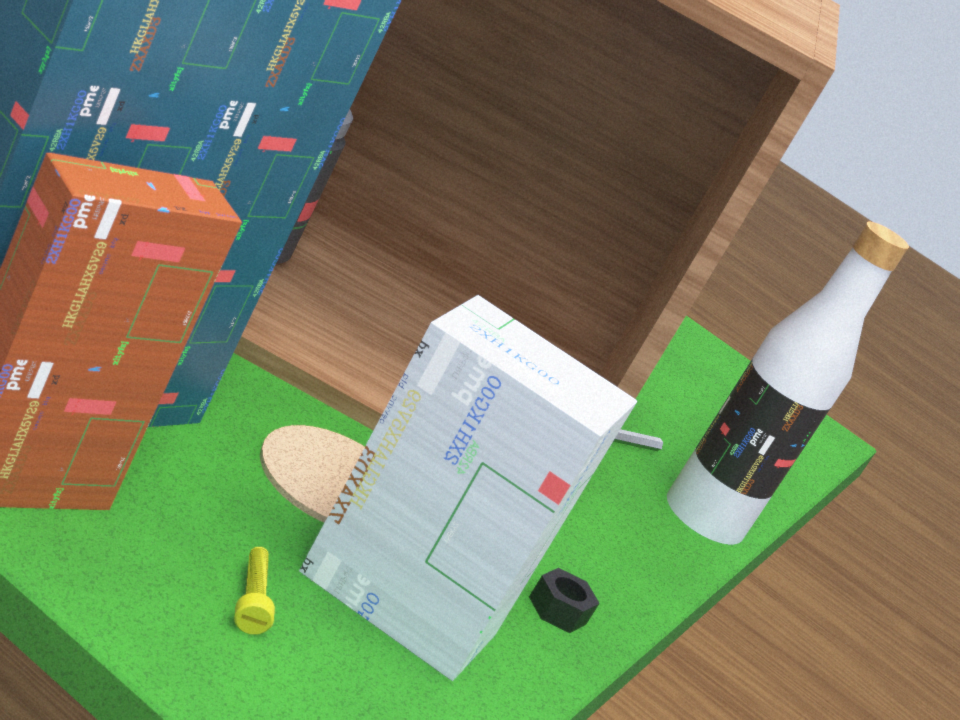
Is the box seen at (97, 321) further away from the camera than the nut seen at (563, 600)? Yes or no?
no
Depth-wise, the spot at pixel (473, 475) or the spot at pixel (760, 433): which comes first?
the spot at pixel (473, 475)
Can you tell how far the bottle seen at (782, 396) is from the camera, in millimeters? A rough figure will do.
1089 mm
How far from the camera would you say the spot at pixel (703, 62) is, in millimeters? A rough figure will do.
1134 mm
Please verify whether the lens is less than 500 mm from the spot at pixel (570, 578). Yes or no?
no
